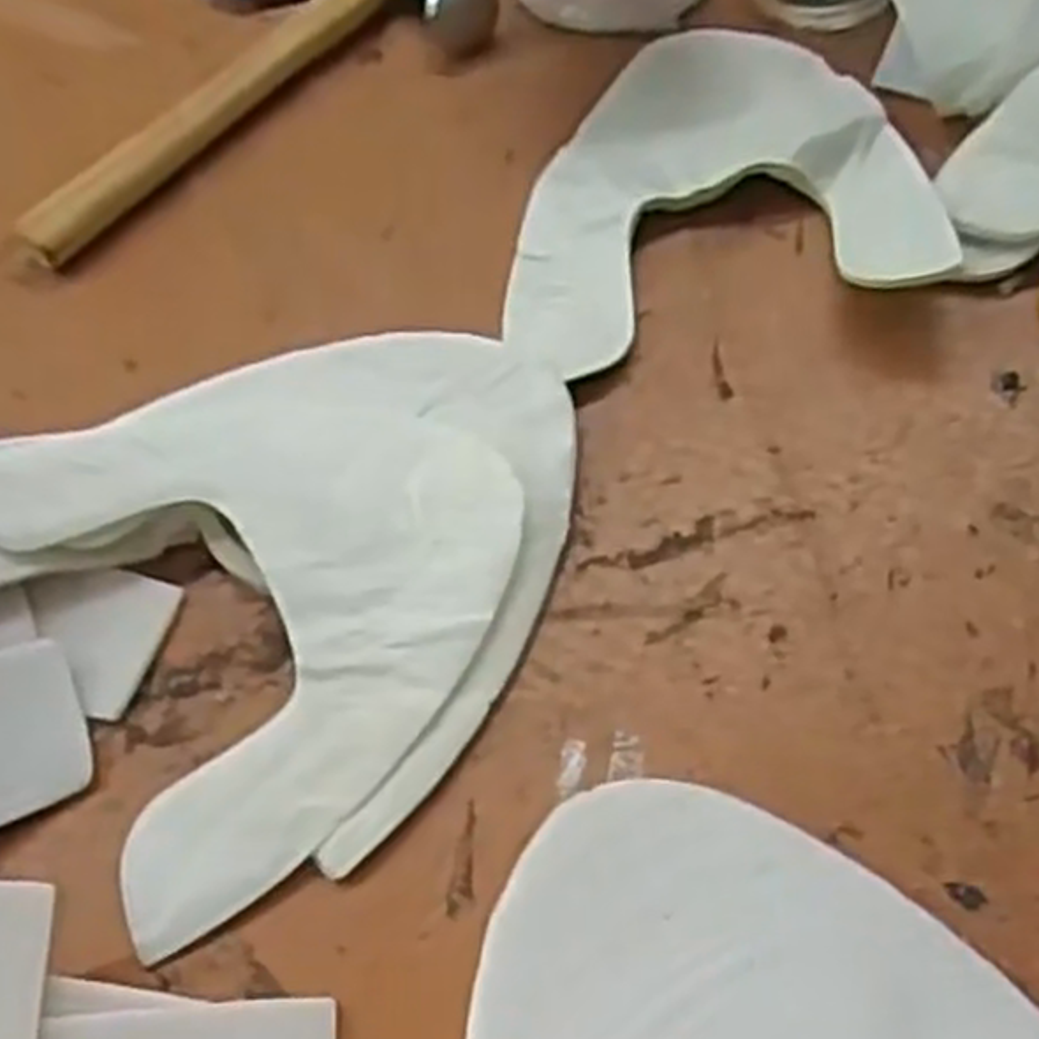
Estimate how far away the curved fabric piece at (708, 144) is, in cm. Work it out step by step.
Endpoints: (501, 335), (946, 210)
Actual span: about 17.7 cm
Apparent span = sqrt((946 - 501)^2 + (335 - 210)^2) = 462 px
Focal length: about 1300 px
Distance from the camera = focal length * actual span / apparent span = 1300 * 17.7 / 462 = 49.8 cm
